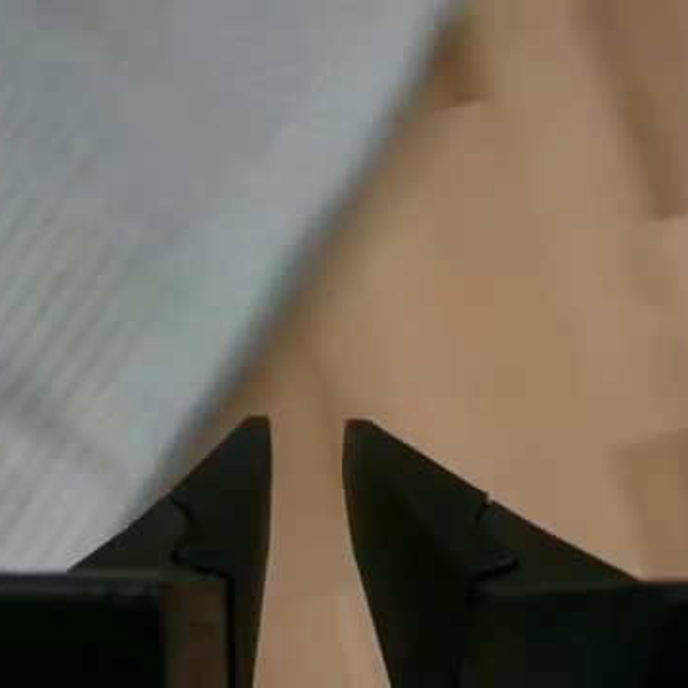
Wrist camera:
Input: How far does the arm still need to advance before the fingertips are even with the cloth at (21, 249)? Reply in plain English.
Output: Approximately 10.1cm.
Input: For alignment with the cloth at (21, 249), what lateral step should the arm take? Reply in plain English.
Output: Probably 8.5cm to the left.
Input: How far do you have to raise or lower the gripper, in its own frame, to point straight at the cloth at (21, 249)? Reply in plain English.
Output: I'd say 1.8cm up.
